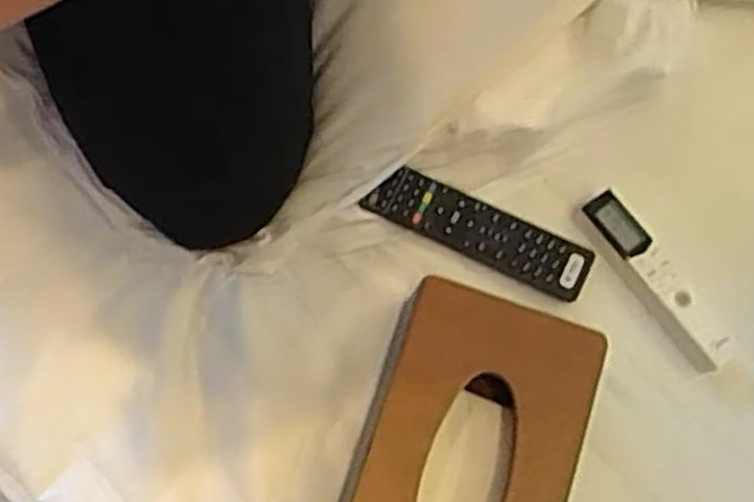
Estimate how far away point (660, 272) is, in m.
0.61
